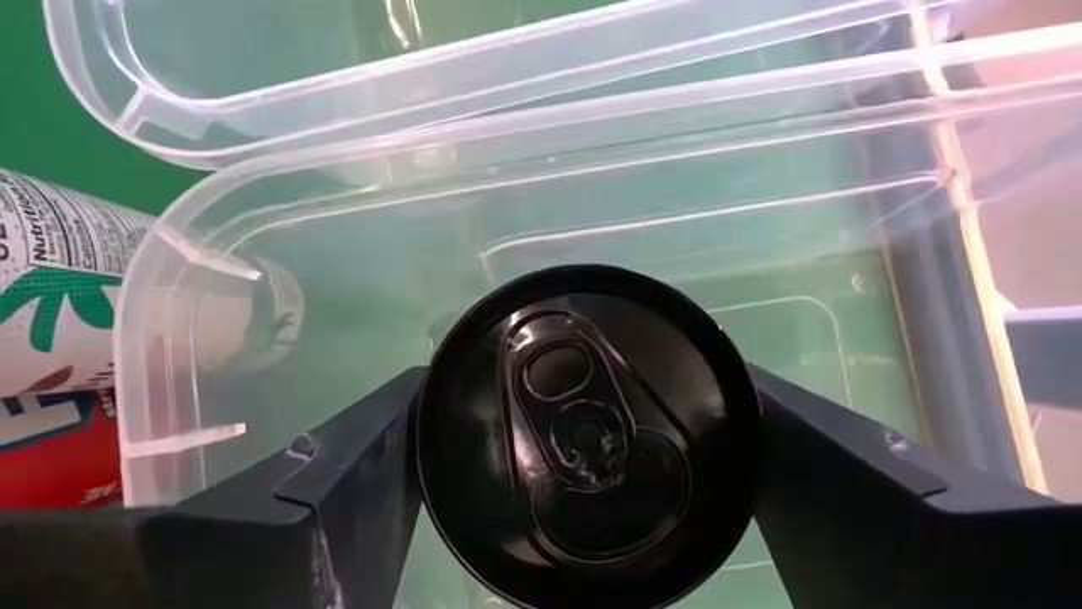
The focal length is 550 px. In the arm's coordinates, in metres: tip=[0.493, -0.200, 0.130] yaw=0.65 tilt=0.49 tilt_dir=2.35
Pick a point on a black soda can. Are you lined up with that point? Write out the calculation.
Black soda can: at (585, 415)
Going straight down, the gripper lands at: (590, 397)
Offset right in the image ~ -0.001 m
Offset up in the image ~ -0.002 m
Image right, in the arm's axes = (cos(yaw), sin(yaw)) = (cos(0.65), sin(0.65)) = (0.796, 0.605)
Image up, in the arm's axes = (-sin(yaw), cos(yaw)) = (-0.605, 0.796)
Move = offset right * image right + offset up * image up = -0.001 * (0.796, 0.605) + (-0.002) * (-0.605, 0.796) = (0.000, -0.002) m
Target = tip + move = (0.493, -0.200) + (0.000, -0.002) = (0.493, -0.202) m
Distance to move = sqrt(0.000**2 + (-0.002)**2) = 0.002 m
Lined up (within 0.02 m)? 0.002 < 0.02, so yes
